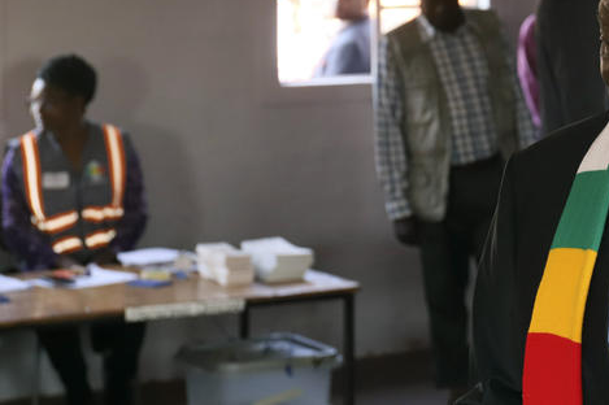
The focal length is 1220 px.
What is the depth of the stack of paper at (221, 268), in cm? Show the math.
Edges: (196, 265), (253, 265)
Actual size ~ 22.1 cm
Size in pixels = 253 - 196 = 57 px
Depth = focal length * actual size / size in pixels = 1220 * 22.1 / 57 = 473.0 cm
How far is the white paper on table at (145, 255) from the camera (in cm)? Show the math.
Edges: (118, 259), (180, 253)
Actual size ~ 26.4 cm
Size in pixels = sqrt((180 - 118)**2 + (259 - 253)**2) = 62 px
Depth = focal length * actual size / size in pixels = 1220 * 26.4 / 62 = 519.5 cm
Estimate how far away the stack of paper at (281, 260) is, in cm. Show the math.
Edges: (240, 244), (314, 260)
Actual size ~ 29.8 cm
Size in pixels = sqrt((314 - 240)**2 + (260 - 244)**2) = 76 px
Depth = focal length * actual size / size in pixels = 1220 * 29.8 / 76 = 478.4 cm
